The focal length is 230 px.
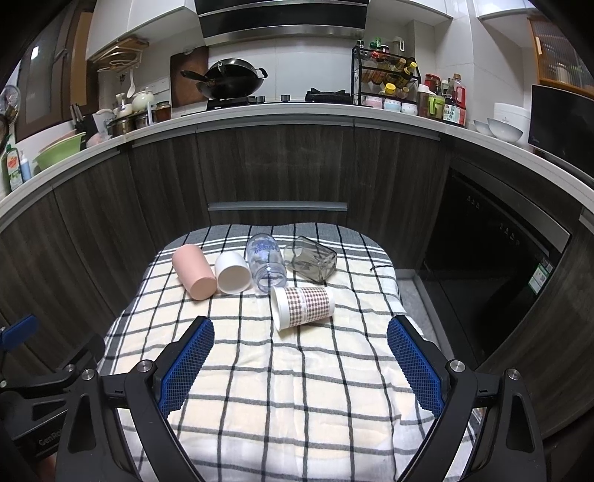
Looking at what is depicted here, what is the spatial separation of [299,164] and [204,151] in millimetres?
379

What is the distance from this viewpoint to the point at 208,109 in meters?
0.830

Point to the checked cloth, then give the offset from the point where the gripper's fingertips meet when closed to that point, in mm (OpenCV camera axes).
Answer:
(297, 371), offset (-6, 133, 172)

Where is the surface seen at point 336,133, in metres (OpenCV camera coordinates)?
(0.129, -0.433, 0.728)

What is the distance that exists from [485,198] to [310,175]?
0.633 metres

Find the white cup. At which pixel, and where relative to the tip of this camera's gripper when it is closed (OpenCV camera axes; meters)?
[232,273], offset (-0.126, -0.001, 0.278)

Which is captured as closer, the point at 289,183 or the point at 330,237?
the point at 330,237

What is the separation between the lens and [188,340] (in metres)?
0.086

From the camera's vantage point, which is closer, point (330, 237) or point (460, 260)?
point (330, 237)

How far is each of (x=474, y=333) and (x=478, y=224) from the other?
36.3 centimetres

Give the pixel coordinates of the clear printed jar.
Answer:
[266, 265]

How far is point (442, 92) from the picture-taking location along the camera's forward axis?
71.6 centimetres

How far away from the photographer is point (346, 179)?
0.834 meters

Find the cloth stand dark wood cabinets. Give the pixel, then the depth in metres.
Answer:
(278, 167), 0.814 metres

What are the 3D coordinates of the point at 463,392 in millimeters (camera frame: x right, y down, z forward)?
(54, 46, 51)

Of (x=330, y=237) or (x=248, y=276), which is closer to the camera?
(x=248, y=276)

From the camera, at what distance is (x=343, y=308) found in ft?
1.314

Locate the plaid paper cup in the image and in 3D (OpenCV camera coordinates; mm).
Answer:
[302,307], at (3, 80, 339)

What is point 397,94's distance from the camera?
2.830 ft

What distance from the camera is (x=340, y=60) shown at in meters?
0.942

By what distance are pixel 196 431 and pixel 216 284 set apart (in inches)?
10.67

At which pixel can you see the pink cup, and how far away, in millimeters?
(193, 271), 393 millimeters

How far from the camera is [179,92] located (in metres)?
1.009
